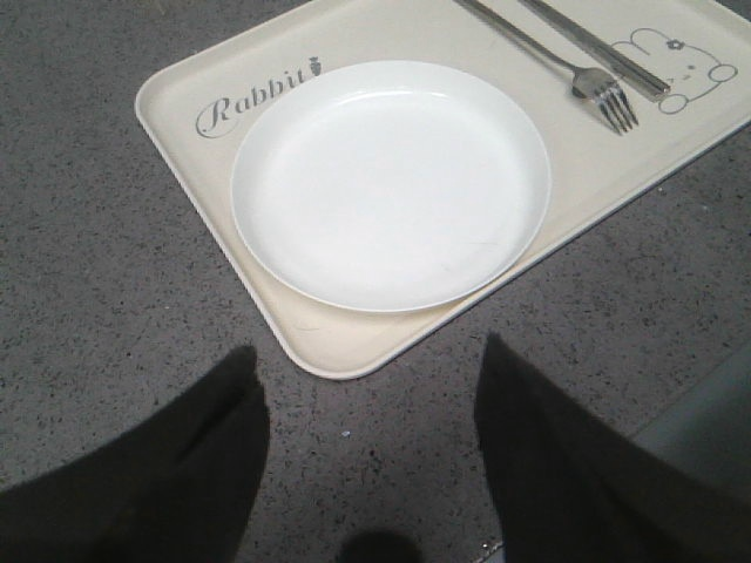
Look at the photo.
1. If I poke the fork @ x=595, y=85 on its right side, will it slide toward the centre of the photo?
yes
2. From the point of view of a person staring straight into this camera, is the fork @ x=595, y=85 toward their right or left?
left
